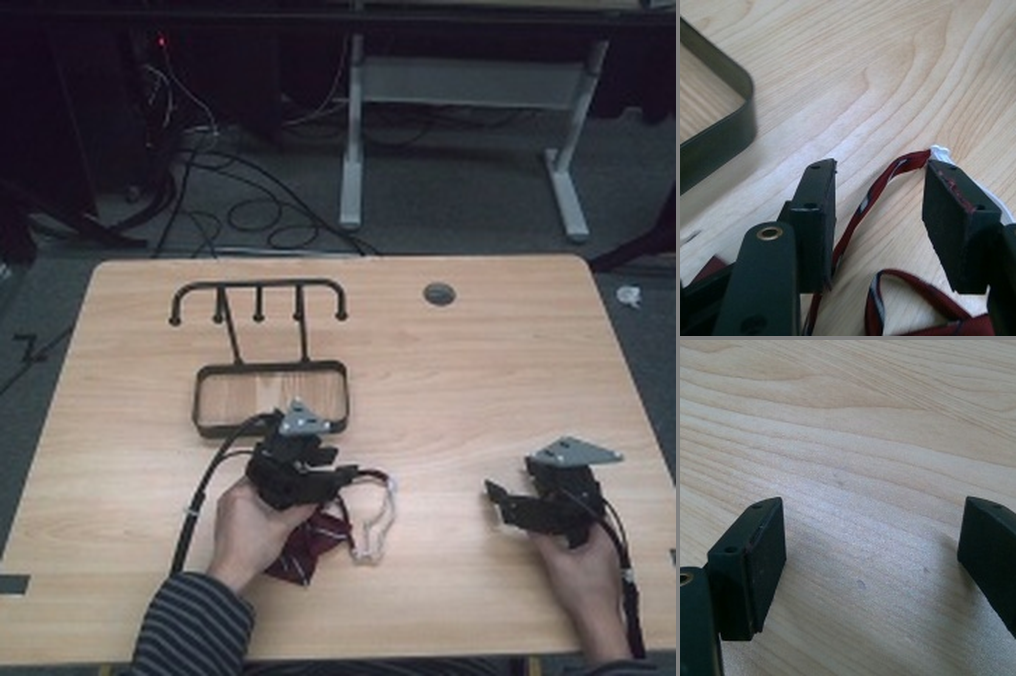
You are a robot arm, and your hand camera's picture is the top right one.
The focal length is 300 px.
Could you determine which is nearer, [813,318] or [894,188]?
[813,318]

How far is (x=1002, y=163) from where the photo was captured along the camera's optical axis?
0.587 ft

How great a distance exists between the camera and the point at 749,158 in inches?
6.10

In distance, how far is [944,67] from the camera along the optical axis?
21.1 centimetres

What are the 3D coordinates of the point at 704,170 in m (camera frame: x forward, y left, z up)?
(0.141, 0.067, -0.001)

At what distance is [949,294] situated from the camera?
138 mm

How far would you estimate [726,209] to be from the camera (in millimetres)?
141

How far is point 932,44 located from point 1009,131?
8.4cm

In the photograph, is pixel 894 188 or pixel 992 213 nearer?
pixel 992 213

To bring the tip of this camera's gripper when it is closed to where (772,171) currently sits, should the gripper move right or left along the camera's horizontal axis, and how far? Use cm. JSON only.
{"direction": "left", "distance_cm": 4.8}

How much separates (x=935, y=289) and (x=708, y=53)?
15.7 centimetres

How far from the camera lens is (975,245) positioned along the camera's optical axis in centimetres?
7.4

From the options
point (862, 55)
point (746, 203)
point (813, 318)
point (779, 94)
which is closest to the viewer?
point (813, 318)

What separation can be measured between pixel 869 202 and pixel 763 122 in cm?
7.5

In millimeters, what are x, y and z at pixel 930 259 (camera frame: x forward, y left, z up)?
(144, -39, -44)

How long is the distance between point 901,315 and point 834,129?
100 mm

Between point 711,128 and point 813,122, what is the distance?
0.197ft

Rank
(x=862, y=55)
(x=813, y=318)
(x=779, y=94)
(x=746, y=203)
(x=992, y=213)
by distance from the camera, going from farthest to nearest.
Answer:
(x=862, y=55)
(x=779, y=94)
(x=746, y=203)
(x=813, y=318)
(x=992, y=213)

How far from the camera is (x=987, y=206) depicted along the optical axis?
0.243 ft

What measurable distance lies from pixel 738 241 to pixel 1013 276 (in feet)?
0.365

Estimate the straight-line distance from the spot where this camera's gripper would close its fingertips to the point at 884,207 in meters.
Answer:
0.043

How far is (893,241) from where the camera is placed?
14.6 centimetres

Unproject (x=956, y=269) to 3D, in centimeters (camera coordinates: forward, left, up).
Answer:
(7.8, -2.8, -2.6)

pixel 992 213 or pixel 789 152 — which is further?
pixel 789 152

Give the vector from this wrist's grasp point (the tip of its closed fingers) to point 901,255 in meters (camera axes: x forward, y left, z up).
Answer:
(0.030, -0.015, -0.034)

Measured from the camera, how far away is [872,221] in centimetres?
14.9

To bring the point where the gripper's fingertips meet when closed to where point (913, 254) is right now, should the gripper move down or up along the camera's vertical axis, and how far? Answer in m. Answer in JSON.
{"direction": "down", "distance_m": 0.033}
